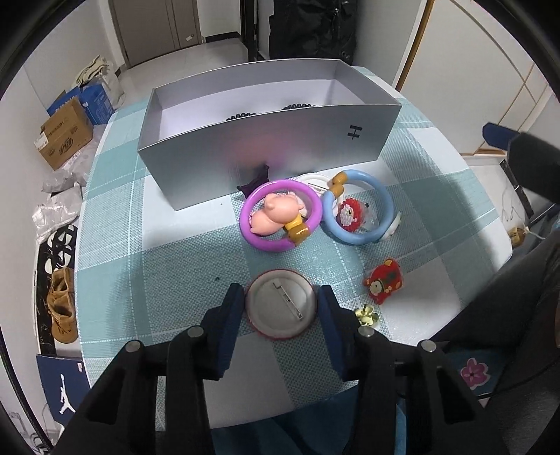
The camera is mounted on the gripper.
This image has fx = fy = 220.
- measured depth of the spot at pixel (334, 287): 129 mm
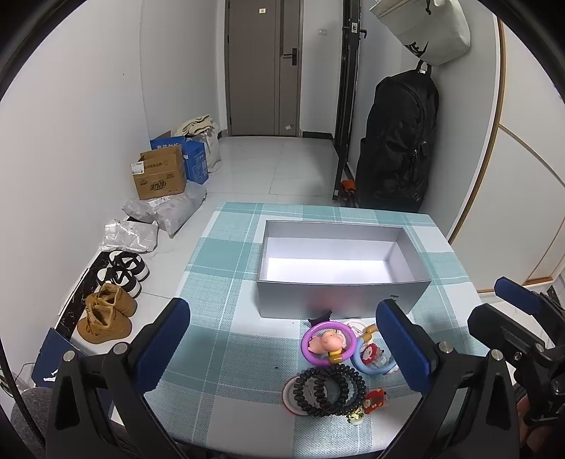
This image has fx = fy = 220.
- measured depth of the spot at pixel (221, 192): 1309 mm
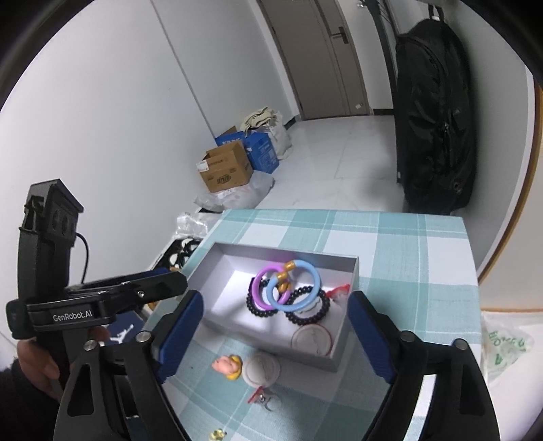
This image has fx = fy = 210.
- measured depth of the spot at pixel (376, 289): 214 mm
